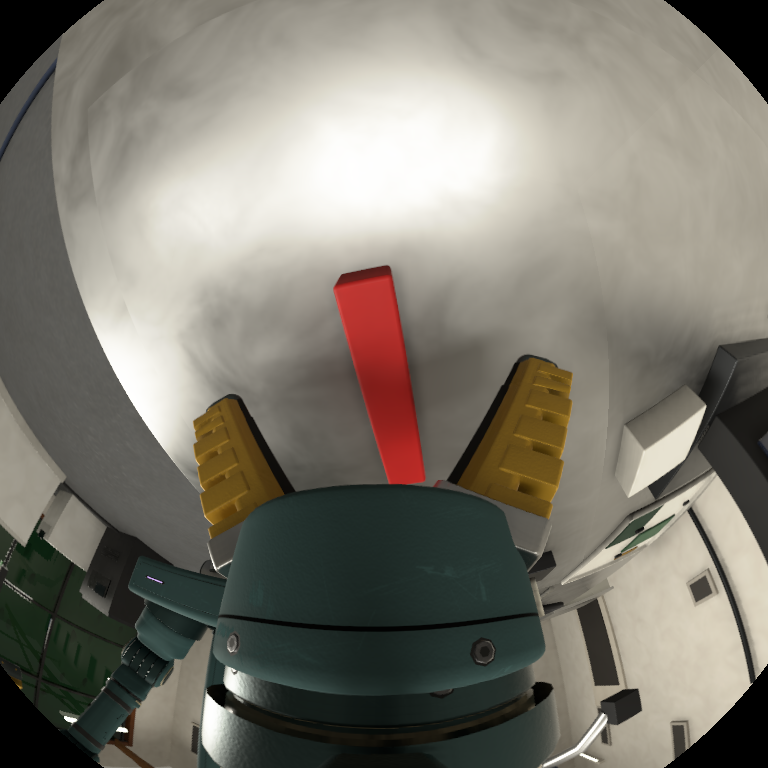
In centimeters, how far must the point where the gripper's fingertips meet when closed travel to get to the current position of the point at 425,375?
5.0

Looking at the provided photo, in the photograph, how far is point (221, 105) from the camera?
7.1cm

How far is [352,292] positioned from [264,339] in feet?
0.211

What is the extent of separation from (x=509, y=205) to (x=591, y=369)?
0.394 ft

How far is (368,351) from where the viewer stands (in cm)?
12.2

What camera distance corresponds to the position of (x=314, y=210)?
108mm

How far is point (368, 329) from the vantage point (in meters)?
0.116

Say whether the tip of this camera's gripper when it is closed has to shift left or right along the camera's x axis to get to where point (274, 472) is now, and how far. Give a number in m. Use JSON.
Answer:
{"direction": "left", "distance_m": 0.029}

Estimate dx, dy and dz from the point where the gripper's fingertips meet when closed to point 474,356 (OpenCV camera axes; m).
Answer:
(0.052, -0.024, 0.034)

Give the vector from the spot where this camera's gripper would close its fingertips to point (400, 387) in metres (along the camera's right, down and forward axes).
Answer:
(0.010, -0.007, 0.015)

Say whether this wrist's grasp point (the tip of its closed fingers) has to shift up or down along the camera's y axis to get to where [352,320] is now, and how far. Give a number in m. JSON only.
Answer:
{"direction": "up", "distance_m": 0.034}

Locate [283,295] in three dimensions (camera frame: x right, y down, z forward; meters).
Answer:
(-0.049, -0.043, 0.130)

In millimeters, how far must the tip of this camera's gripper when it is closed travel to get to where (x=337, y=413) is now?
61

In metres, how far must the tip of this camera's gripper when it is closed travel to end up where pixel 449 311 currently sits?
0.060

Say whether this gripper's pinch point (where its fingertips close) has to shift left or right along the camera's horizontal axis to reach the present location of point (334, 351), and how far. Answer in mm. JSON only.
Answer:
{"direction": "left", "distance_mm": 23}

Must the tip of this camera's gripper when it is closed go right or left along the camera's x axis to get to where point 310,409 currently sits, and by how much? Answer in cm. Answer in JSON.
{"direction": "left", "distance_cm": 4.2}

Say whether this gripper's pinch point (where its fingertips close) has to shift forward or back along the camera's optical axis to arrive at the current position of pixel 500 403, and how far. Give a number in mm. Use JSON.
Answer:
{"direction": "back", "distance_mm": 33}

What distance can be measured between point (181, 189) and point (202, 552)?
3852mm

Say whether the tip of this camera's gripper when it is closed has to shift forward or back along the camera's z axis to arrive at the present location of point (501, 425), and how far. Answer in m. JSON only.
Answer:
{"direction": "back", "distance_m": 0.043}

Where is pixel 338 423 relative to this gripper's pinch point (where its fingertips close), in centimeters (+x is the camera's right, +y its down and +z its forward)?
(-2.6, 1.6, 6.0)
